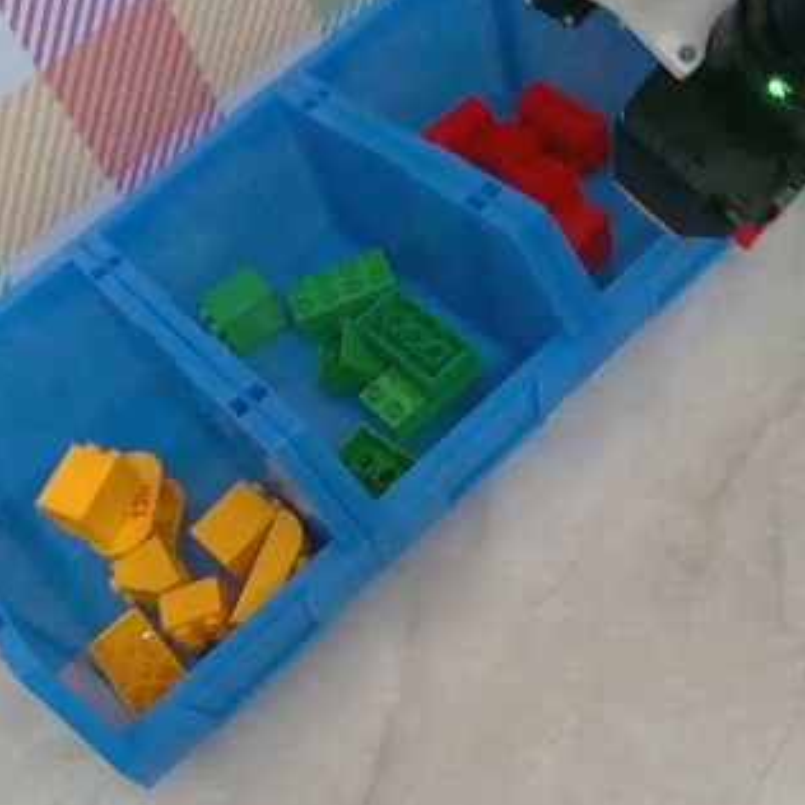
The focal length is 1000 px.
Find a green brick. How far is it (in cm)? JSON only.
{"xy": [340, 294], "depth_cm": 59.4}
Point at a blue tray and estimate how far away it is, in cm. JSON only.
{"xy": [95, 352], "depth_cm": 58.1}
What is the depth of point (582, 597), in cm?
48.0
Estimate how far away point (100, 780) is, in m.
0.497
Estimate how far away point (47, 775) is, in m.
0.507
